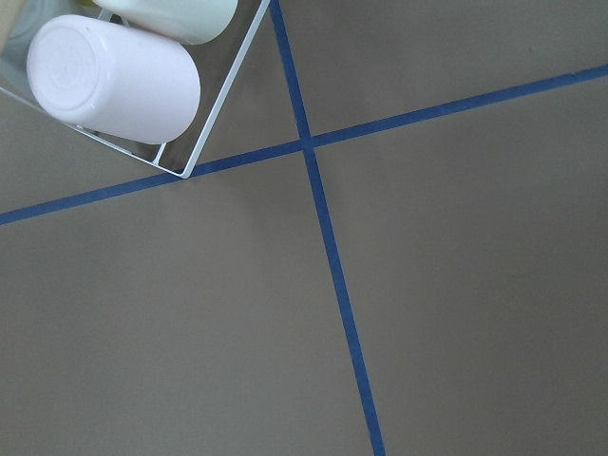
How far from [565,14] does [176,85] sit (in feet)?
1.10

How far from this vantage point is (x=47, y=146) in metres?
0.41

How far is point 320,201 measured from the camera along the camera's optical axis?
0.39 m

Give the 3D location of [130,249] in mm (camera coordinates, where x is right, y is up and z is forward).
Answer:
(-157, -17, 398)

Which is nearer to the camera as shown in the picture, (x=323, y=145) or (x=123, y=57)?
(x=123, y=57)

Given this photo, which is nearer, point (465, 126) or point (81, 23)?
point (81, 23)

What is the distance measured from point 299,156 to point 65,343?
271 millimetres

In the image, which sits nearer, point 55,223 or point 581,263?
point 581,263

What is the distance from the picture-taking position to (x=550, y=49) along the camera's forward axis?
379 mm

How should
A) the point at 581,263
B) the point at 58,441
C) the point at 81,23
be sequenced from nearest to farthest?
the point at 81,23 < the point at 581,263 < the point at 58,441

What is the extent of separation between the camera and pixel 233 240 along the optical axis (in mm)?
392

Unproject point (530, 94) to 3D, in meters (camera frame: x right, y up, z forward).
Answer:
(0.194, 0.117, 0.379)

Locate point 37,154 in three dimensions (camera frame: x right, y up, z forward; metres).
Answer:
(-0.247, 0.071, 0.408)

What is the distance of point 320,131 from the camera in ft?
1.28

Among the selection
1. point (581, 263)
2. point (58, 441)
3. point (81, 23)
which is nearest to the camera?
point (81, 23)

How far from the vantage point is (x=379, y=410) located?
1.240 feet

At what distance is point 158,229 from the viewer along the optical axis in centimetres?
39.7

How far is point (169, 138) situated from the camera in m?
0.31

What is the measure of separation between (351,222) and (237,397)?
0.597 feet

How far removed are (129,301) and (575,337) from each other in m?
0.39

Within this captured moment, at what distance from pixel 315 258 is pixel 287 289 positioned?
0.04m

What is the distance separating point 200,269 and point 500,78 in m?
0.31

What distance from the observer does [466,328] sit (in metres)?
0.38
